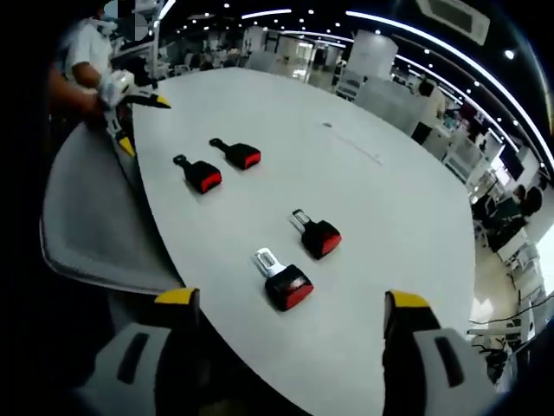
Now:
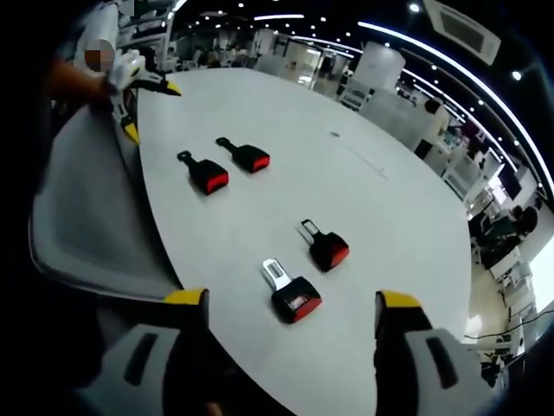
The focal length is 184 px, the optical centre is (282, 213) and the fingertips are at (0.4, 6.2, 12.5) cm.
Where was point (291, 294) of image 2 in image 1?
[284, 282]
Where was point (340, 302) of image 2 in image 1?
[333, 288]
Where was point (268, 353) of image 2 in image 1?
[263, 339]
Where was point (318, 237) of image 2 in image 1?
[309, 225]
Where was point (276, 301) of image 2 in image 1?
[269, 288]
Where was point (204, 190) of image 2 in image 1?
[199, 189]
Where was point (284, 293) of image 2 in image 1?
[277, 281]
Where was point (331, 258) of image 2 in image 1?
[323, 246]
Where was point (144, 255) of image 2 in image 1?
[147, 251]
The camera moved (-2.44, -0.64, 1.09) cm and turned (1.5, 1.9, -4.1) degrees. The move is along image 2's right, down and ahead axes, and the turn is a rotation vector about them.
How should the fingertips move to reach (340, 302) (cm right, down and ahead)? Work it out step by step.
Match in image 1: (333, 288)
Lens distortion: too large to triangulate
Depth by eye ≈ 23.5 cm
Right of the camera ≈ 8.4 cm
Down from the camera ≈ 12.9 cm
Offset = (right, down, depth) − fingertips = (8.4, 12.9, 23.5) − (0.4, 6.2, 12.5) = (8.0, 6.7, 11.0) cm
Between the fingers? no
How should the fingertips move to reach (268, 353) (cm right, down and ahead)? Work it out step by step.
Match in image 1: (263, 339)
Lens distortion: too large to triangulate
Depth by eye ≈ 17.2 cm
Right of the camera ≈ -1.7 cm
Down from the camera ≈ 16.7 cm
Offset = (right, down, depth) − fingertips = (-1.7, 16.7, 17.2) − (0.4, 6.2, 12.5) = (-2.1, 10.5, 4.7) cm
Between the fingers? no
